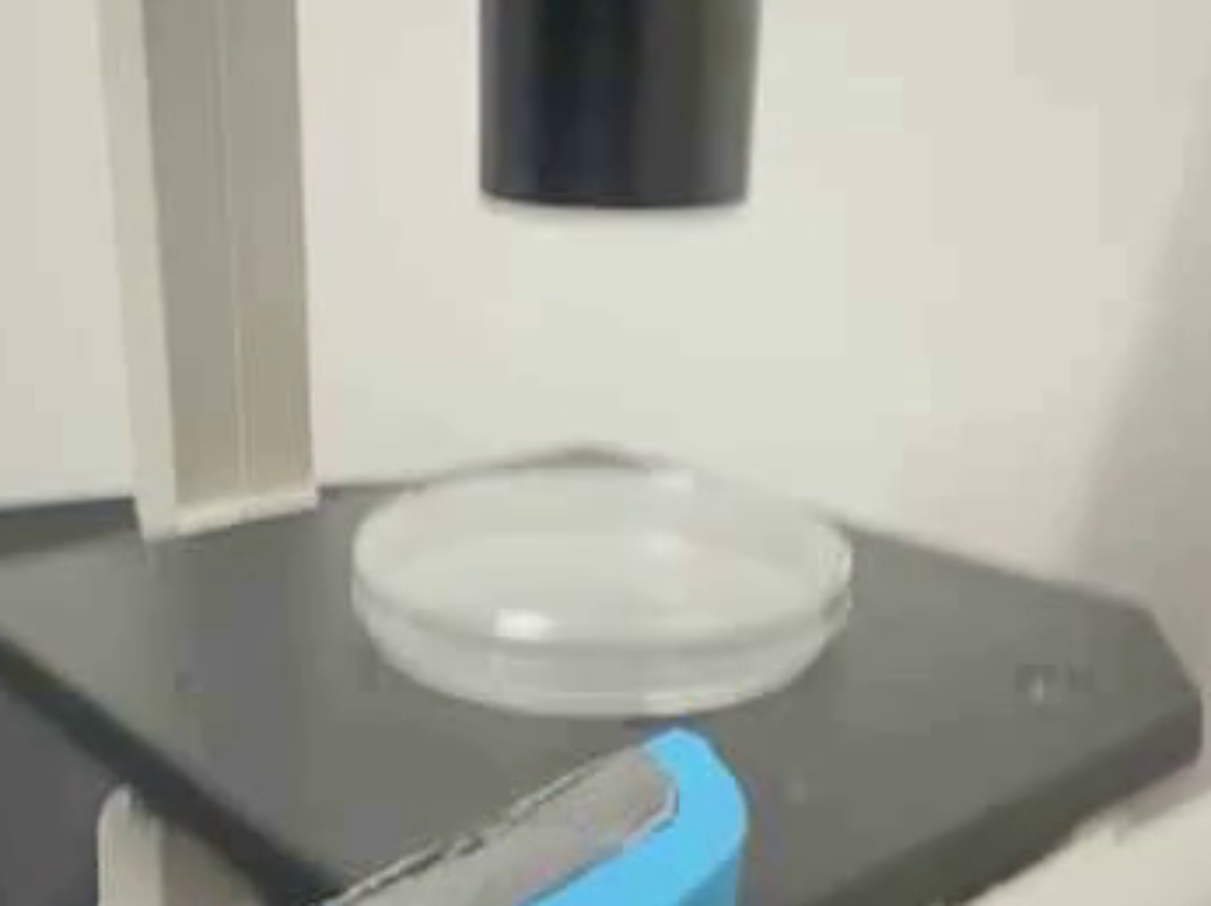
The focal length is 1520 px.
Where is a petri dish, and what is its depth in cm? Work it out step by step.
Location: (537, 589)
Endpoints: (355, 591), (848, 591)
Size in pixels = 848 − 355 = 493 px
True size ≈ 8.3 cm
Distance from the camera = focal length × true size ÷ size in pixels = 1520 × 8.3 ÷ 493 = 25.6 cm
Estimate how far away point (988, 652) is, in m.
0.262
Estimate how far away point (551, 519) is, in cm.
28.9
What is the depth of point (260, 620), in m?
0.273
